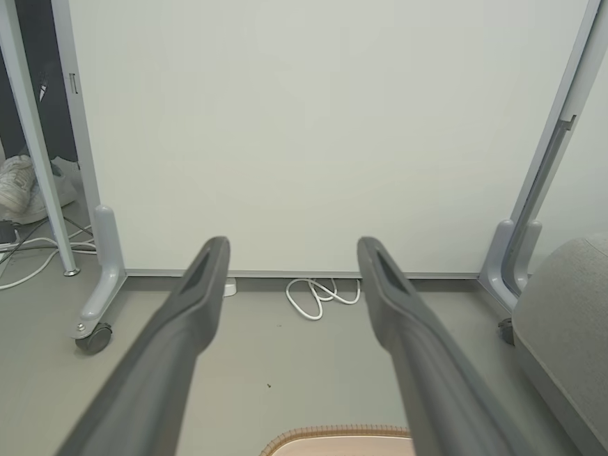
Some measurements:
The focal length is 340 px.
what is distance of the point at (506, 263) to the camera
Answer in m. Reply in plain English.
Measured from the camera, the point at (506, 263) is 0.905 metres away.
More than 0.5 metres between the camera and the point at (478, 279)? Write 1 for yes and 0 for no.
1
Now find how far the point at (519, 17) is from the point at (506, 263). Answer in m. Reply in plain English.
In the real scene, the point at (506, 263) and the point at (519, 17) are separated by 0.589 metres, point to point.
Please compare the point at (519, 17) and the point at (352, 447) and say which is nearer to the camera. Reply in plain English.
The point at (519, 17) and the point at (352, 447) differ in depth, and the closer of them is the point at (352, 447).
How far from the camera would you say the point at (551, 82) is in m? Reply in plain English.
The point at (551, 82) appears at a camera distance of 0.685 metres.
